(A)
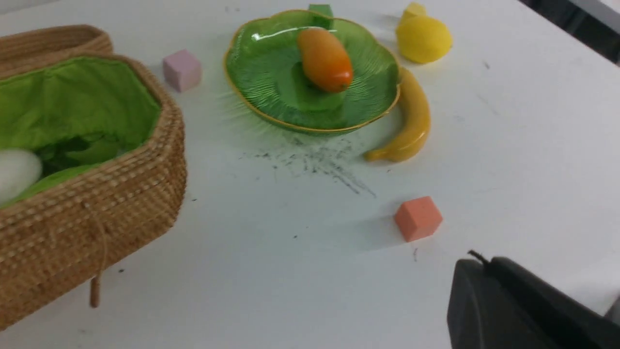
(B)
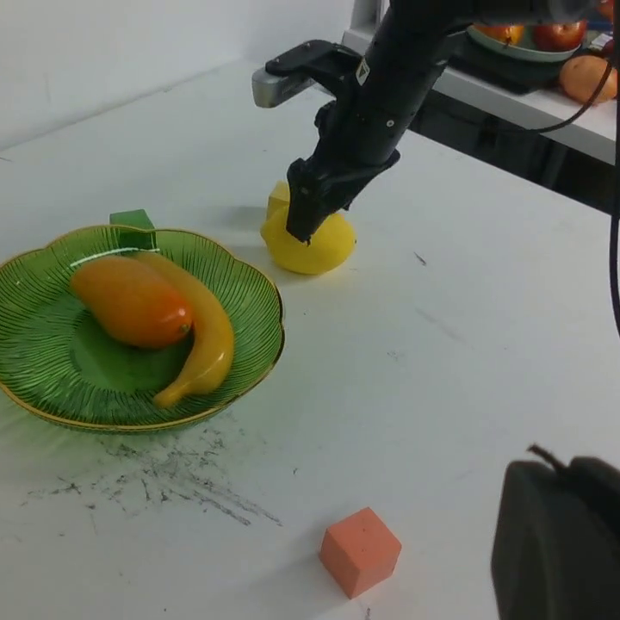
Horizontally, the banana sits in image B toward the left.
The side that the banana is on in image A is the right.
